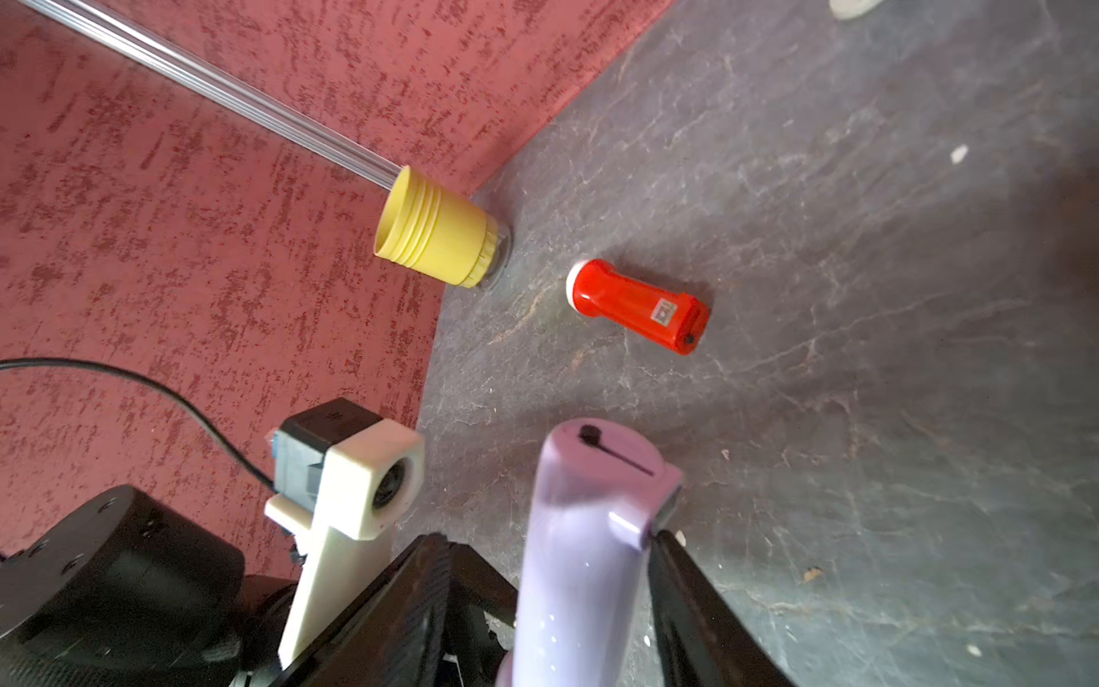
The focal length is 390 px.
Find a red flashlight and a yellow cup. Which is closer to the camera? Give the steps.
Red flashlight: at (639, 305), depth ≈ 28.3 cm
Yellow cup: at (437, 244), depth ≈ 48.3 cm
Comparison: 28.3 < 48.3
Closer: red flashlight
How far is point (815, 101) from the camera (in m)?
0.252
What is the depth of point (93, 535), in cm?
15.1
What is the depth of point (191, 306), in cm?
54.8
